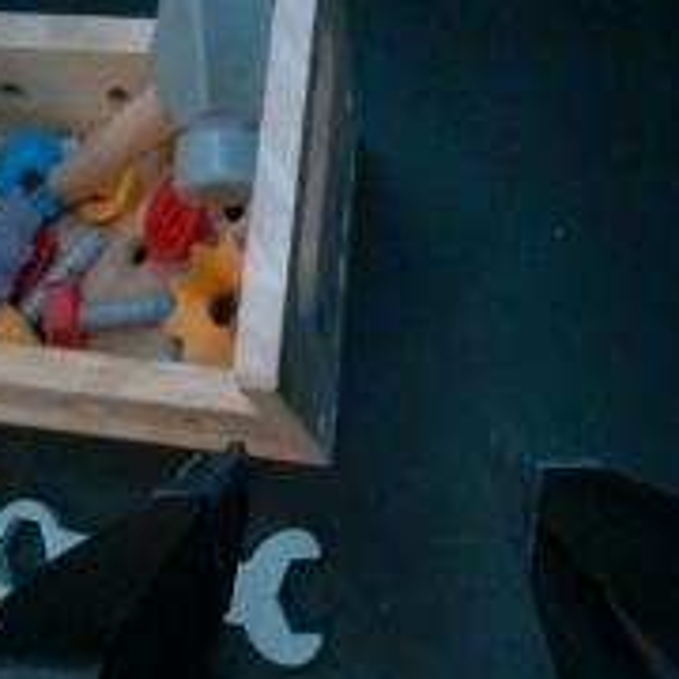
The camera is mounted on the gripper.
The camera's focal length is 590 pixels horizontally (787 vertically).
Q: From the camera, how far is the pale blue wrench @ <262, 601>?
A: Approx. 25.3 cm
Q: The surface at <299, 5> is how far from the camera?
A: Approx. 16.8 cm
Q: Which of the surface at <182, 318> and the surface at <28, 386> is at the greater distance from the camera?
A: The surface at <182, 318>
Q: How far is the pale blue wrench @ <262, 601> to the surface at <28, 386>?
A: Approx. 11.4 cm
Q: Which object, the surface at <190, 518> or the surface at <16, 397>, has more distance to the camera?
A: The surface at <16, 397>
